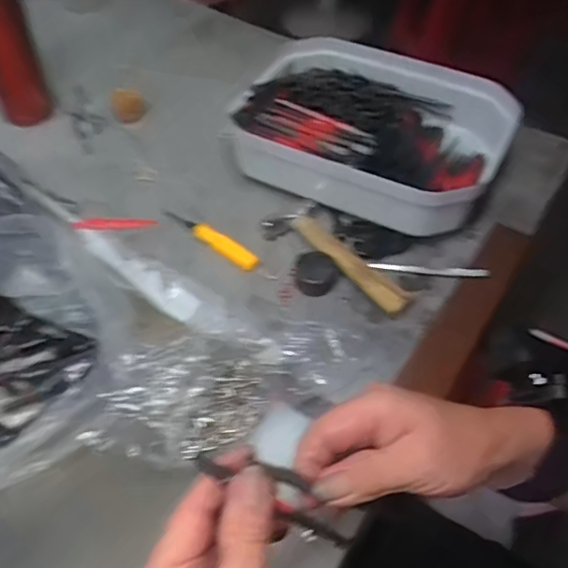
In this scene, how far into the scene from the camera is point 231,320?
460mm

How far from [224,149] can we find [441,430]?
1.382ft

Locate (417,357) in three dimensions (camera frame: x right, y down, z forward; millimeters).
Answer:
(109, 60, 438)

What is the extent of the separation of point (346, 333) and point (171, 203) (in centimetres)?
25.0

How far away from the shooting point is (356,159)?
0.520 m

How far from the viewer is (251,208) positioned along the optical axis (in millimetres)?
589

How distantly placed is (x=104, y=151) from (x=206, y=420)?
362 mm

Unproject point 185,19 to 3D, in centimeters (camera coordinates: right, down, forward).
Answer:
(-15.3, -40.9, 82.8)

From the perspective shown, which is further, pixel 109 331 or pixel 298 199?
pixel 298 199

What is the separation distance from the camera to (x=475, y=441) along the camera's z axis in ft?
0.881

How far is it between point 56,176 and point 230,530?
0.496 metres

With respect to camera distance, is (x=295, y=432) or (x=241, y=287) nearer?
(x=295, y=432)

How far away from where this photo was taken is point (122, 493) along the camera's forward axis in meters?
0.352

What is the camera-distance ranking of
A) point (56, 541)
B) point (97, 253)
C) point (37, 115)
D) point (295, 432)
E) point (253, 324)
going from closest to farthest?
point (56, 541) → point (295, 432) → point (253, 324) → point (97, 253) → point (37, 115)

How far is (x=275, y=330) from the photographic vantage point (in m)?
0.453

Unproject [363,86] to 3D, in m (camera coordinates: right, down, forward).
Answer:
(0.082, -0.205, 0.557)

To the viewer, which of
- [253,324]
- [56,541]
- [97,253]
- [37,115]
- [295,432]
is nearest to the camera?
[56,541]

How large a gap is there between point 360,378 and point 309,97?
328 millimetres

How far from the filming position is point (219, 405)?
1.312 feet

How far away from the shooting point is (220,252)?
512 mm

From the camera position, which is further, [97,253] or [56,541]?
[97,253]

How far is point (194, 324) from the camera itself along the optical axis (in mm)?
460

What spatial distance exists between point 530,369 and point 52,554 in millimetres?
309
